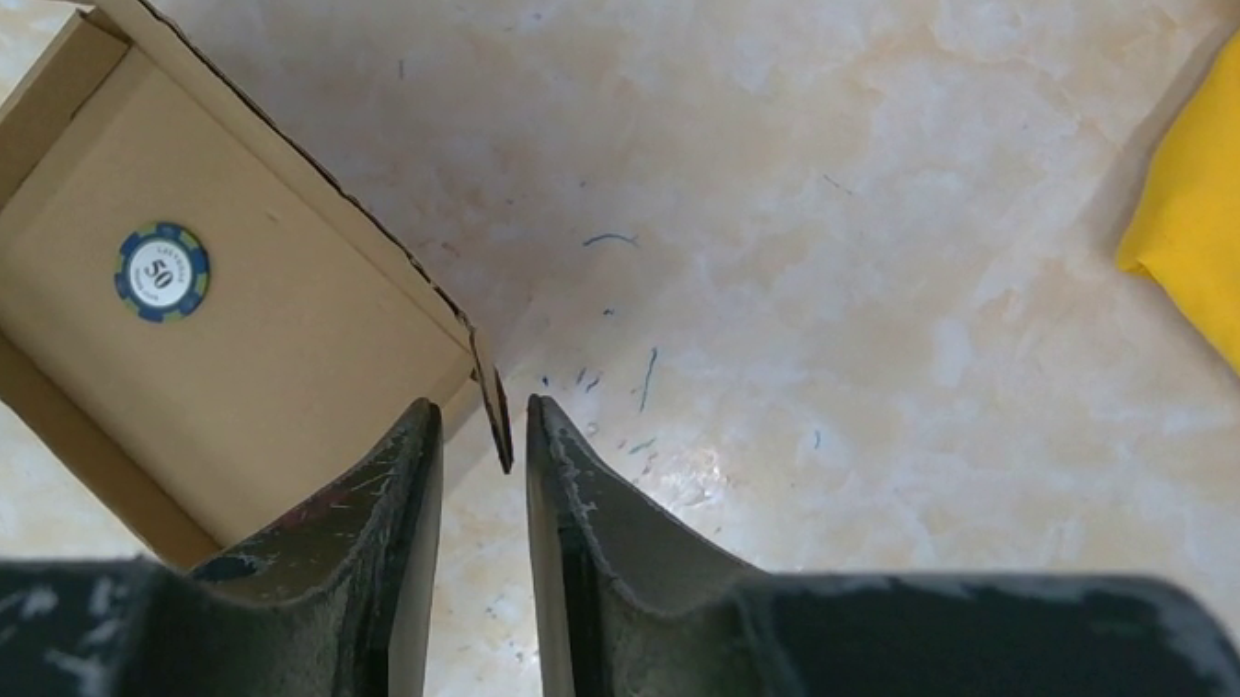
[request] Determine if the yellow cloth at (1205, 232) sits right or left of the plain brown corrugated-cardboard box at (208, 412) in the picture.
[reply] right
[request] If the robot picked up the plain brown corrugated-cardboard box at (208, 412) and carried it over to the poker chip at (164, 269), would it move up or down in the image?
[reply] up
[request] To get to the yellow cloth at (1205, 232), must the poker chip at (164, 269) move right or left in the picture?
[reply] right
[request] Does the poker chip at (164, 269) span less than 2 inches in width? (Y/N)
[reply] Y
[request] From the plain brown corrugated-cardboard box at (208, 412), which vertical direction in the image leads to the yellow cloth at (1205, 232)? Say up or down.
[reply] up
